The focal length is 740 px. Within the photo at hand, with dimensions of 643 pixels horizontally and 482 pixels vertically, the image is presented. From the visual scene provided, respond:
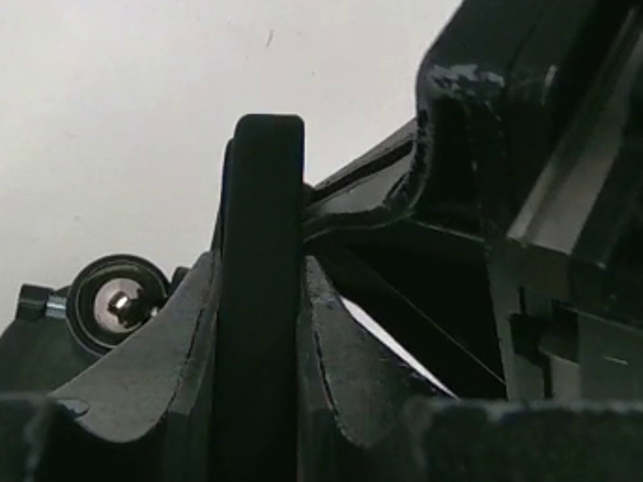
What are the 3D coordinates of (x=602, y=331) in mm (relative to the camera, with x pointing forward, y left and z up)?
(113, -42, -13)

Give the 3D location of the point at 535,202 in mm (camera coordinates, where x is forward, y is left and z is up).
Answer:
(98, -28, 5)

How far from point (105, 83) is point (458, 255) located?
30.0 centimetres

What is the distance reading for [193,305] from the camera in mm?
113

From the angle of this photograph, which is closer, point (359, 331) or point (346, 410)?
point (346, 410)

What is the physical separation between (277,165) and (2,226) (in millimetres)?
280

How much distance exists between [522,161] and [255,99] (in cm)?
31.4

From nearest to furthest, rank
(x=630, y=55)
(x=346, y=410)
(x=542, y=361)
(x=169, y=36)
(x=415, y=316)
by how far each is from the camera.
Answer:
(x=346, y=410) < (x=630, y=55) < (x=542, y=361) < (x=415, y=316) < (x=169, y=36)

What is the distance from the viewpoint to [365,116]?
0.40m

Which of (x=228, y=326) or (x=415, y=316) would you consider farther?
(x=415, y=316)

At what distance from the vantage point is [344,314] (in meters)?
0.11

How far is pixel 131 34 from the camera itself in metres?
0.41

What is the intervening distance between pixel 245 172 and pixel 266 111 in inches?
10.97

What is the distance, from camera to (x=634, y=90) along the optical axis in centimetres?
8.6

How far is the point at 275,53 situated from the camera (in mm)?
411

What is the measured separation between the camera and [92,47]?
402 millimetres

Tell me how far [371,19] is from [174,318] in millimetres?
353

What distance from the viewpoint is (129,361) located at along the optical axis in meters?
0.09

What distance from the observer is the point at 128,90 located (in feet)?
1.29

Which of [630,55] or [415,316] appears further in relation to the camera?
[415,316]

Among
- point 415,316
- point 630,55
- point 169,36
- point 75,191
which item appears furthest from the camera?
point 169,36

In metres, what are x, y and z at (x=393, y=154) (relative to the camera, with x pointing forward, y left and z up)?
(0.162, -0.016, 0.019)
